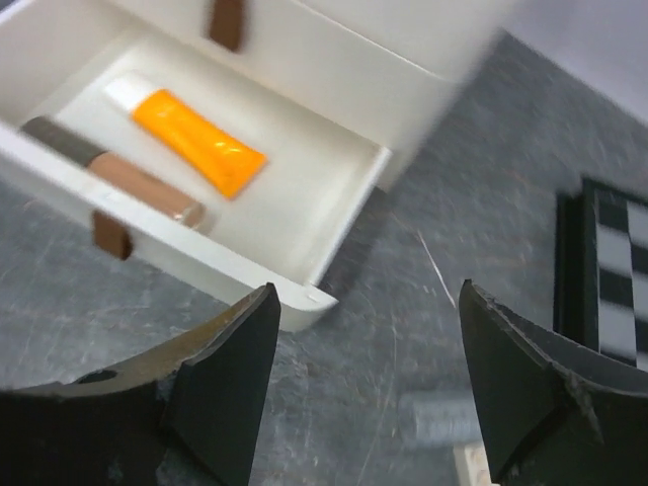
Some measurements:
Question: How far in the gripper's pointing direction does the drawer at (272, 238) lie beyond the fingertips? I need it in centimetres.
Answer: 12.6 cm along the approach axis.

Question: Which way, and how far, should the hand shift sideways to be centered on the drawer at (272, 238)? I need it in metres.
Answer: 0.073 m left, approximately.

